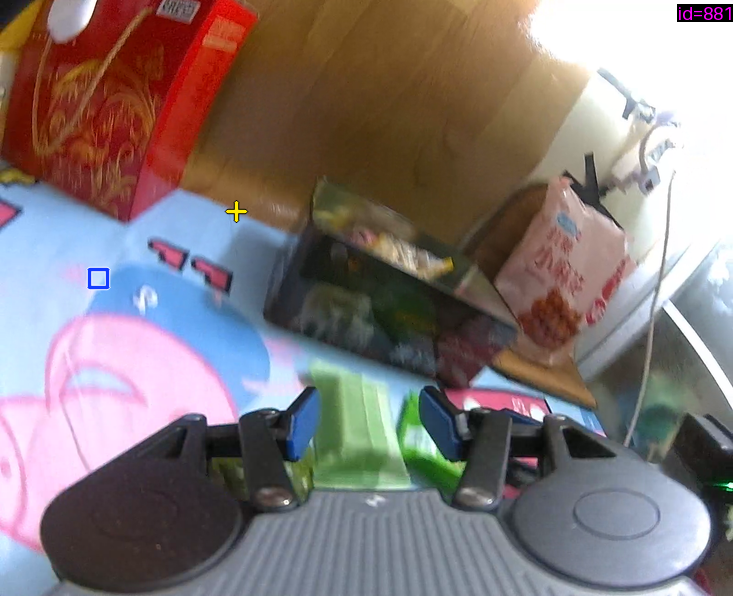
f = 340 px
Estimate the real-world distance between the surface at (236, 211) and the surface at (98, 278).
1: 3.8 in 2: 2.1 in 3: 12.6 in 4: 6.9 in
4
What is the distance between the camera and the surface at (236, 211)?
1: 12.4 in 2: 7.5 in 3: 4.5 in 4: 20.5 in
1
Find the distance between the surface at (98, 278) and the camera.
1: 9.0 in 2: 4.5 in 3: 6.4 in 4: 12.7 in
3
